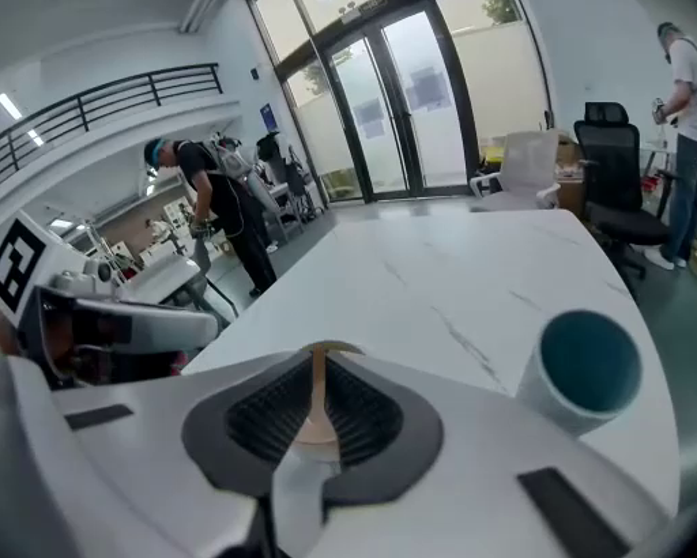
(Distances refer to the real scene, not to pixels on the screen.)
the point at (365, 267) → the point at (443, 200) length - 8.7 feet
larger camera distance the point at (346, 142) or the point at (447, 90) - the point at (346, 142)
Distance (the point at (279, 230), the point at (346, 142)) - 5.7 feet
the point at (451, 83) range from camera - 5.3 feet
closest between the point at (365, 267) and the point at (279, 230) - the point at (365, 267)
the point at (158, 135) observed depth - 6.2 feet
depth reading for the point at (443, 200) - 8.4 feet
